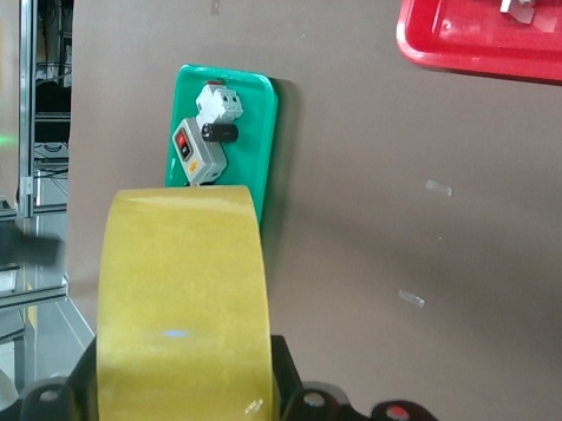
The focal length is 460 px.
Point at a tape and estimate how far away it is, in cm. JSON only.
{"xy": [183, 354], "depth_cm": 12.1}
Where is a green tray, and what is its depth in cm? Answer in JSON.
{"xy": [249, 153], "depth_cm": 70.9}
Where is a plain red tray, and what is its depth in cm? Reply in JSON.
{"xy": [449, 30], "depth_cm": 44.7}
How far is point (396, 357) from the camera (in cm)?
52.7
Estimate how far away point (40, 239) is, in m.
0.295
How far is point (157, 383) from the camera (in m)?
0.120
